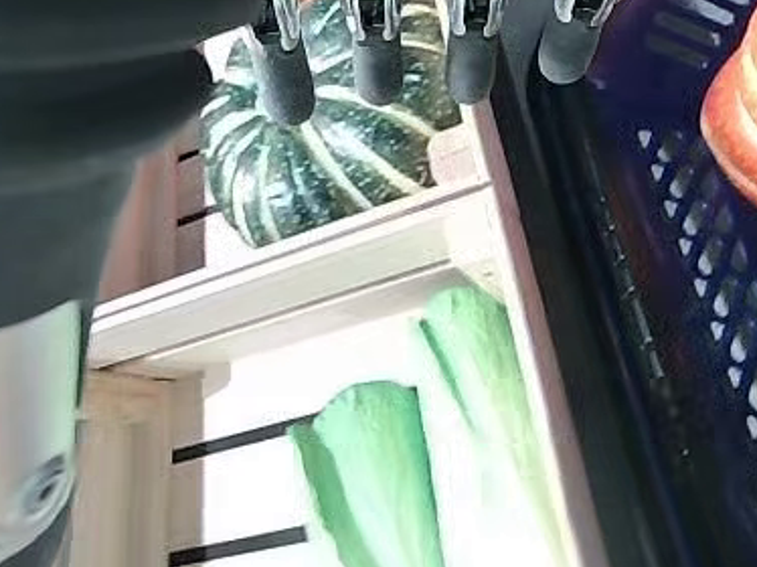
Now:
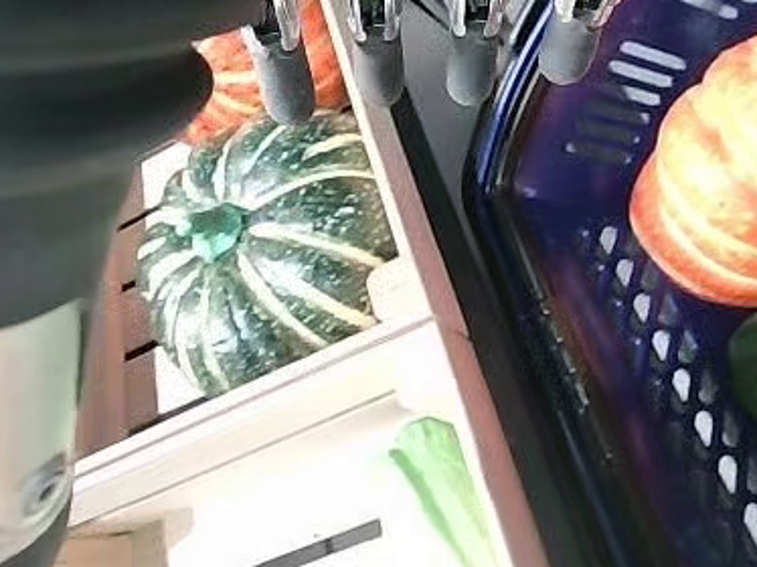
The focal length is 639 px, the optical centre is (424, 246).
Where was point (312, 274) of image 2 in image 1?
[372, 137]
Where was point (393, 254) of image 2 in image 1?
[455, 123]
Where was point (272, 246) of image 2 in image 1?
[334, 106]
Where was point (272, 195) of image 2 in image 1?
[338, 58]
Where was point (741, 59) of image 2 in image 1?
out of view
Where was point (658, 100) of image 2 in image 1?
out of view
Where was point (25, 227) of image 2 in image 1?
on the gripper
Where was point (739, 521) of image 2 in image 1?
out of view
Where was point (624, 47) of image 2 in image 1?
out of view
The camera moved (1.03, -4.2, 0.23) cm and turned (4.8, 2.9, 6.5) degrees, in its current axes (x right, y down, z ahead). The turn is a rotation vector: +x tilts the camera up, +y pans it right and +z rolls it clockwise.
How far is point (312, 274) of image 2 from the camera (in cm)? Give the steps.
Same point in image 1: (372, 137)
Lens distortion: small
Without the rotation = (372, 137) rotated by (-4.8, -2.9, -6.5) degrees = (331, 199)
Parallax in y = 199 - 274 = -75 px
Pixels from centre = 199 - 246 = -47 px
Depth = (focal length * move down - pixels from centre * move ahead) / parallax = (639 * (-4.2) - (-47) * 0.23) / (-75) = (-2683.8 - (-10.81)) / (-75) = -2672.99 / (-75) = 35.6 cm
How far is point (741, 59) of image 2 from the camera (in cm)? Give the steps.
Same point in image 1: out of view, so can't triangulate
Depth ~ 30.5 cm
